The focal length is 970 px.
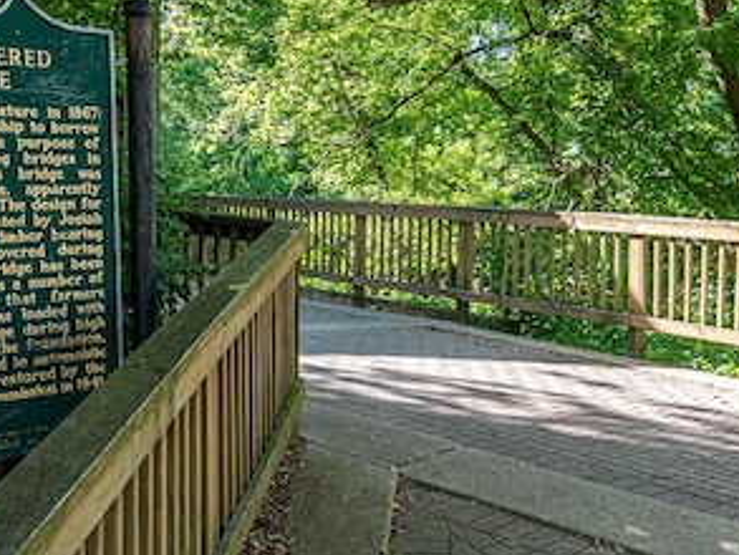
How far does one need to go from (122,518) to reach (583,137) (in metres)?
11.2

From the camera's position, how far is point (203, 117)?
28.0m

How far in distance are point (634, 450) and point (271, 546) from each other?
2.41 m

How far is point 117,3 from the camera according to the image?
182 inches

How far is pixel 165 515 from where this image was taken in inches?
97.9

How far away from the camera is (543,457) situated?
5.19 metres

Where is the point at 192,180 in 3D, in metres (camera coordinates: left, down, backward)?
(4.34, -2.39, -23.43)

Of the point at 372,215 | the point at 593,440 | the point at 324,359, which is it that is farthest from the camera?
the point at 372,215

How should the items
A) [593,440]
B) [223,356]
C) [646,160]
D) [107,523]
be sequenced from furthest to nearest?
[646,160]
[593,440]
[223,356]
[107,523]

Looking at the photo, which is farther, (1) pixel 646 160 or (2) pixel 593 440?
(1) pixel 646 160

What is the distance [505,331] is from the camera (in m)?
10.2

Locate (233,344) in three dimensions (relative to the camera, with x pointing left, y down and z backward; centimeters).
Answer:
(48, 23, -334)

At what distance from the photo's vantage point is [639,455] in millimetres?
5330

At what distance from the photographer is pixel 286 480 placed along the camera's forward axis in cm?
442

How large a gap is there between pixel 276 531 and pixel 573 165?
34.3 feet

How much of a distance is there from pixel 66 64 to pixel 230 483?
1.58 meters

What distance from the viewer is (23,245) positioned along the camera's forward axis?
3.17m

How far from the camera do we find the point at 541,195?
48.1 feet

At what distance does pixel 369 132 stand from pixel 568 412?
9.48 m

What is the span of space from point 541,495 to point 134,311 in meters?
1.95

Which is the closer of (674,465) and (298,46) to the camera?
(674,465)

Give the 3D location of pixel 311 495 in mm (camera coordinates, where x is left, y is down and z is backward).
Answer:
(262, 950, -4271)

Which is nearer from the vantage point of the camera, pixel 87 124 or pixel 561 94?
pixel 87 124
